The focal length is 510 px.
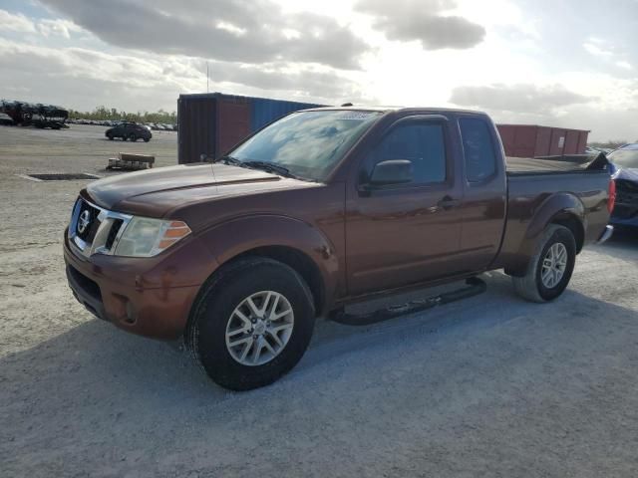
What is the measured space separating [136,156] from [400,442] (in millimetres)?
17074

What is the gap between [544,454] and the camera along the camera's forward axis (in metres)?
2.77

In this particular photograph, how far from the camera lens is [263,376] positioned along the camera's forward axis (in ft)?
10.8

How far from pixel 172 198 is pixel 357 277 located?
141 centimetres

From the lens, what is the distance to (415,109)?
163 inches

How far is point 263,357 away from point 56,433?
4.02 ft

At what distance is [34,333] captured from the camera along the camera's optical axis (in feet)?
12.8

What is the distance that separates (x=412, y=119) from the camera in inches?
159

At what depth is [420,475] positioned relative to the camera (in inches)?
101

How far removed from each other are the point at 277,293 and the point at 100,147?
29.4 metres

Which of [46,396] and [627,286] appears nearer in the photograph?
[46,396]

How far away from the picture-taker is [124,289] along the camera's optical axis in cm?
291

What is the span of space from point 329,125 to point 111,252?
1986 mm

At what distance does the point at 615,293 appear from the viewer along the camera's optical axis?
5.69 meters

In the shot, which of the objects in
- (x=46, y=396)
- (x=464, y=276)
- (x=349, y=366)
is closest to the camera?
(x=46, y=396)

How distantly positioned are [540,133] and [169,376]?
65.6 feet

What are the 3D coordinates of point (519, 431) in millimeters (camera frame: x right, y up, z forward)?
(1163, -1117, 2969)

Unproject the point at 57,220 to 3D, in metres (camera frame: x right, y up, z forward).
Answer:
(-3.98, 0.28, 7.80)

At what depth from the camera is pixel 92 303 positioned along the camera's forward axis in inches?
123

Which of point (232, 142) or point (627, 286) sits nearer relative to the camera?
point (627, 286)

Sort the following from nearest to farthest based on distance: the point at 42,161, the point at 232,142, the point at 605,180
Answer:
1. the point at 605,180
2. the point at 232,142
3. the point at 42,161

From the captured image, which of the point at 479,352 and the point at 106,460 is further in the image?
the point at 479,352

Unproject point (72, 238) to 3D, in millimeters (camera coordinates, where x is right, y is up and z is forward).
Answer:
(-1701, 3, 3533)
